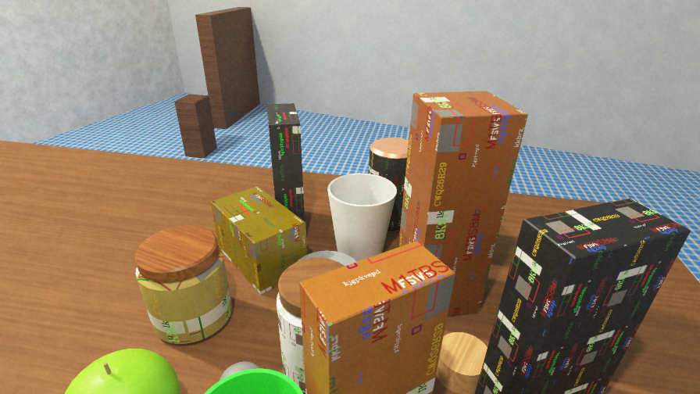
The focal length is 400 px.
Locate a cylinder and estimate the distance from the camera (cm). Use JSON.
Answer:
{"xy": [461, 362], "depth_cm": 35.1}

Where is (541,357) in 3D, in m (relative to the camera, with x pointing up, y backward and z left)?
(-0.106, -0.262, -0.126)

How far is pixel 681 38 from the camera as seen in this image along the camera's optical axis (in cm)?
198.4

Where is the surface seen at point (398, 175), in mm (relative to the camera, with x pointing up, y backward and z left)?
(28, -519, -63)

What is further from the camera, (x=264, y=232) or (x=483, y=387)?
(x=264, y=232)

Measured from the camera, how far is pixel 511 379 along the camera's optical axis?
0.292 metres

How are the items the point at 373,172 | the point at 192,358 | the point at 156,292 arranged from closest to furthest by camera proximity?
1. the point at 156,292
2. the point at 192,358
3. the point at 373,172

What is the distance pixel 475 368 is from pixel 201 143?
6.965 ft

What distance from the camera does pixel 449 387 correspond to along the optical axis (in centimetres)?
35.5

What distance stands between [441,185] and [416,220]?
58 millimetres

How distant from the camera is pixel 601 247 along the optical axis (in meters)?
0.229

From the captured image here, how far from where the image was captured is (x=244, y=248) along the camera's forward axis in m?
0.447

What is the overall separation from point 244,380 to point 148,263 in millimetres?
148

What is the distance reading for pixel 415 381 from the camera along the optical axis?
0.906 feet

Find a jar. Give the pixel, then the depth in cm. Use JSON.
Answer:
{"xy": [183, 283], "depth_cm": 35.7}

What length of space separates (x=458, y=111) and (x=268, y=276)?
273mm

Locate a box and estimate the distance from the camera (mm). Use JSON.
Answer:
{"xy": [258, 235], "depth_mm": 431}

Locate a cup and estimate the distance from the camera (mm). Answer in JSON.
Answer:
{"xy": [361, 220], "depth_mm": 456}

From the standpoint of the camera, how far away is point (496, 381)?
0.310 metres

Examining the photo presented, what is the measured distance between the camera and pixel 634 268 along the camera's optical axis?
0.809ft

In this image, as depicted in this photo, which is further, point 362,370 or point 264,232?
point 264,232
